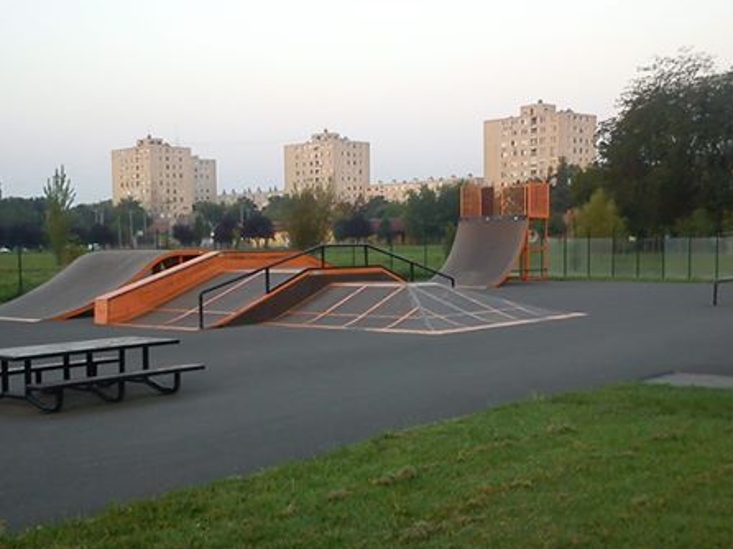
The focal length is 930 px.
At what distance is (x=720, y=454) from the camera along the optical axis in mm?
6963

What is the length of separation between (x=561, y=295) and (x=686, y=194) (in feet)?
94.5

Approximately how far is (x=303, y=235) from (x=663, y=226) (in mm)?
27257

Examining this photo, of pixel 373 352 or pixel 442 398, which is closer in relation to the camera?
pixel 442 398

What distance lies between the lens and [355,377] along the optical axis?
12.7 meters

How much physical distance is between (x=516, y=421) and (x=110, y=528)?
4.31 m

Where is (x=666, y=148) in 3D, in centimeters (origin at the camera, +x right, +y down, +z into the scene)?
(1826, -764, 5675)

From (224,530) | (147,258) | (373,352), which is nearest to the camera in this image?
(224,530)

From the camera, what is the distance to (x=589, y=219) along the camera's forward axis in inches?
2040

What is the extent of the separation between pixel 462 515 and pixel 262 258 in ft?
79.3

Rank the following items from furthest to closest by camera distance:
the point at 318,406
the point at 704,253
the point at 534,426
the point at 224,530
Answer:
1. the point at 704,253
2. the point at 318,406
3. the point at 534,426
4. the point at 224,530

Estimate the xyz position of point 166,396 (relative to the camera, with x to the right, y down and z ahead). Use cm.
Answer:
(-243, 149, 1123)

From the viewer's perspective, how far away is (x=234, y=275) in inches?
1061

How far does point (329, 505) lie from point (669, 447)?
2.97 metres

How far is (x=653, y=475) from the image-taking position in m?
6.31

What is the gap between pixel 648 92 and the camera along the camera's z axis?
2318 inches

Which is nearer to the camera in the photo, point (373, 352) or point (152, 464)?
point (152, 464)

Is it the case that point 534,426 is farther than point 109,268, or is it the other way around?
point 109,268

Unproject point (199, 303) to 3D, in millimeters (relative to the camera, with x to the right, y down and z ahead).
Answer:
(-3924, 681, 21809)

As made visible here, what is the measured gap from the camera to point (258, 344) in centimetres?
1741

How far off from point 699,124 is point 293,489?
183ft

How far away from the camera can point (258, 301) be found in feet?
74.1

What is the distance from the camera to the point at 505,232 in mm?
40392
